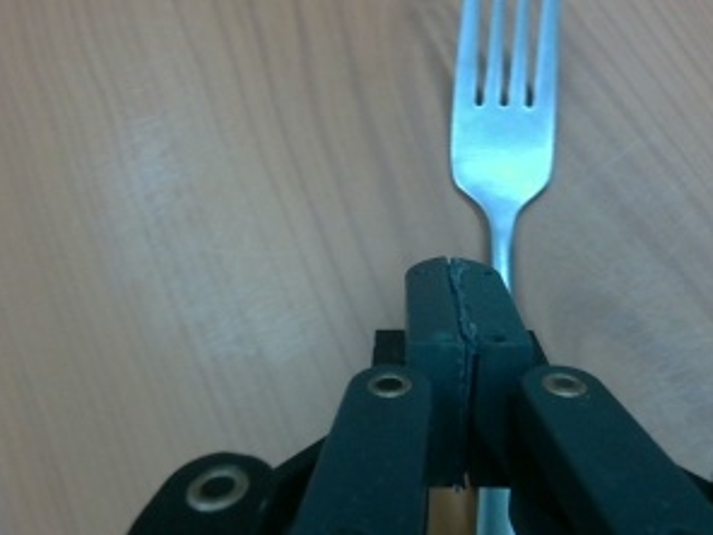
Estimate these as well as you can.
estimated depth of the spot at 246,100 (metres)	0.14
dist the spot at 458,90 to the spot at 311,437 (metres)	0.09
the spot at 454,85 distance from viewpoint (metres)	0.13
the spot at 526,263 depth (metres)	0.11
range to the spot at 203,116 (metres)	0.14
